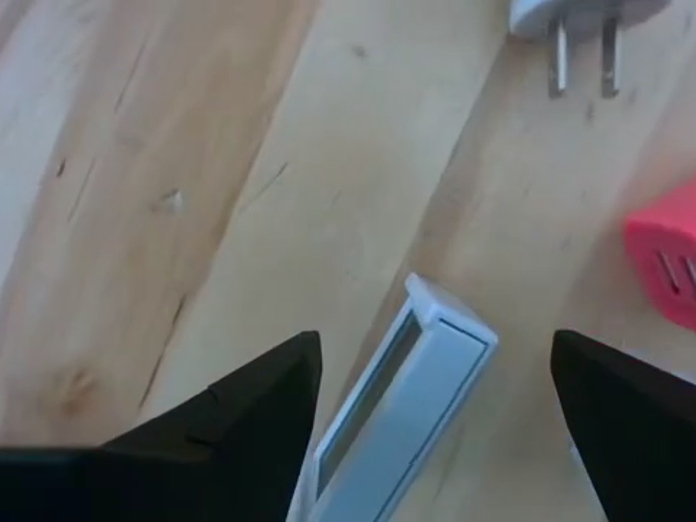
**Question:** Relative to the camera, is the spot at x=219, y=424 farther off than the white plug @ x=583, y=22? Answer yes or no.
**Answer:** No.

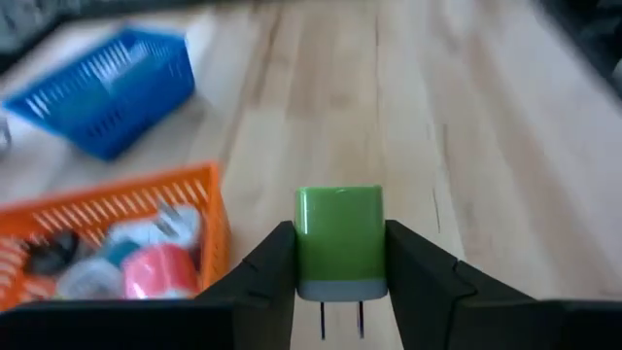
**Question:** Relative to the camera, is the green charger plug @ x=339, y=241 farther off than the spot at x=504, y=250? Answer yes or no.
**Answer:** No.

